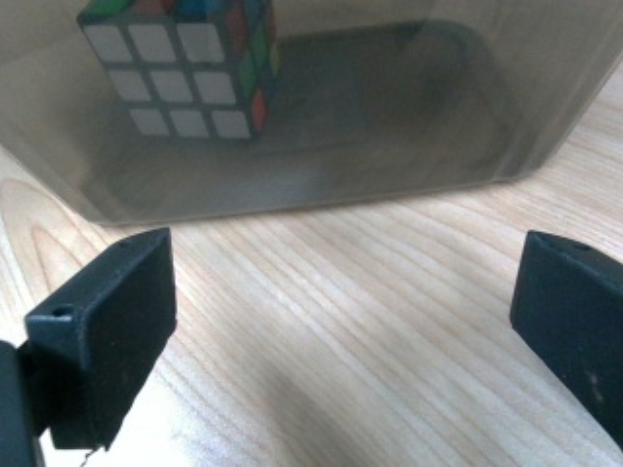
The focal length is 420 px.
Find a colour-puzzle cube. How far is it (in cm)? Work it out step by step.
Position in the image: (185, 51)
Opposite edges: (106, 70), (277, 70)
Size in pixels = 277 - 106 = 171 px
Real size ≈ 4.4 cm
Distance from the camera = focal length * real size / size in pixels = 420 * 4.4 / 171 = 10.8 cm
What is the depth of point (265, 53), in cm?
10.6
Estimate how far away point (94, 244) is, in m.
0.167
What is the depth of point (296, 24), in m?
0.100
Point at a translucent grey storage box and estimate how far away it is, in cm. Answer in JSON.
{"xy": [182, 109], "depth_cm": 11.9}
